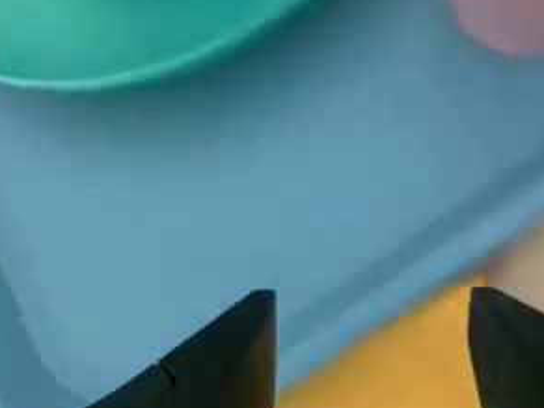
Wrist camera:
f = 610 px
Input: Which object has the greater depth, the spot at pixel (379, 142) or the spot at pixel (149, 395)?
Output: The spot at pixel (379, 142) is farther.
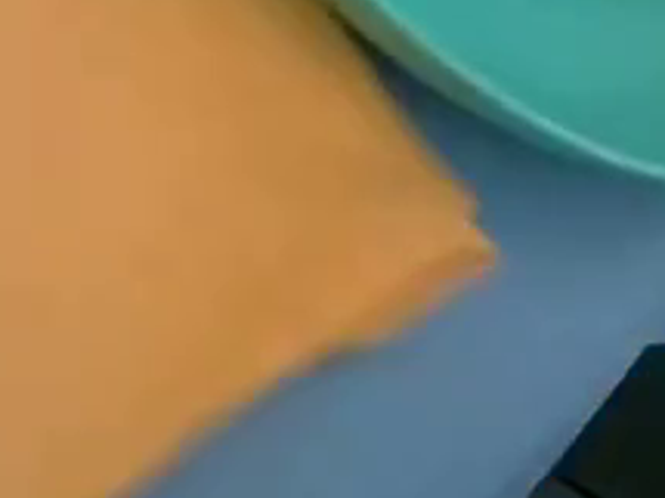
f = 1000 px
Input: Which object has the greater depth, the spot at pixel (78, 480) or the spot at pixel (416, 264)?
Output: The spot at pixel (416, 264) is farther.
